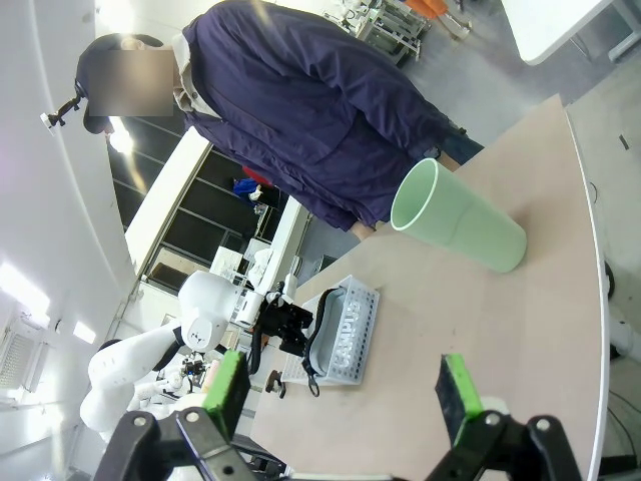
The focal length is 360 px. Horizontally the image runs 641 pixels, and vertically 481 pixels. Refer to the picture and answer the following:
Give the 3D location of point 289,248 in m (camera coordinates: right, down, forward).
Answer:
(-0.196, -0.005, 2.251)

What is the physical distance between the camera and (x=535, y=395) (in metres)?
0.302

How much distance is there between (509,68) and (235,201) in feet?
14.929

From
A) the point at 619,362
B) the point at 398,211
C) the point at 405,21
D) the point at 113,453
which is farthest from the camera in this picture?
the point at 405,21

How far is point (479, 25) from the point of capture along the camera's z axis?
2.623m

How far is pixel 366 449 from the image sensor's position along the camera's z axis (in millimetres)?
529

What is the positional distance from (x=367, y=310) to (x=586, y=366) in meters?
0.465

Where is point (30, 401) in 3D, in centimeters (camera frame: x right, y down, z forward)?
(-282.8, 148.3, 245.4)

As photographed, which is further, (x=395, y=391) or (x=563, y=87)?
(x=563, y=87)

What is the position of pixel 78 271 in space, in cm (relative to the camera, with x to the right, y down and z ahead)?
(-264.0, 24.2, 330.7)

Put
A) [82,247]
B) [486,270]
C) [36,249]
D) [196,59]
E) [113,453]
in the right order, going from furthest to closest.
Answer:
[82,247], [36,249], [196,59], [486,270], [113,453]

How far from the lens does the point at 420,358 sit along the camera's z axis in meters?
0.513

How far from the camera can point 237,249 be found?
5682mm

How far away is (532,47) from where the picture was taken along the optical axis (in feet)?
1.638

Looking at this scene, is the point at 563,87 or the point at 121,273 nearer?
the point at 563,87

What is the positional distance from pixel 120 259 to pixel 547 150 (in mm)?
5323

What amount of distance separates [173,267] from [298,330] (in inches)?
205.76

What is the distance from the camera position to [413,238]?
686 millimetres

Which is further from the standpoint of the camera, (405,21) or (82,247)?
(405,21)

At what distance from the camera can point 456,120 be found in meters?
2.466

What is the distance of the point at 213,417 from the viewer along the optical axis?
100mm

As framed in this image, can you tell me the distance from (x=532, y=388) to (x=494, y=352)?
0.078 meters

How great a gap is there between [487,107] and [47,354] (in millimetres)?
4441
